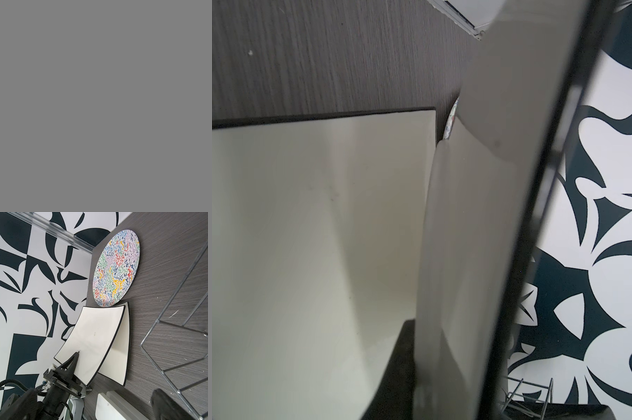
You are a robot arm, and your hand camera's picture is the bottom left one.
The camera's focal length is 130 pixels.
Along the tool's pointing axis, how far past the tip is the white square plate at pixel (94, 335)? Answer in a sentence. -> The gripper's remaining advance to be level with the white square plate at pixel (94, 335) is 27.4 cm.
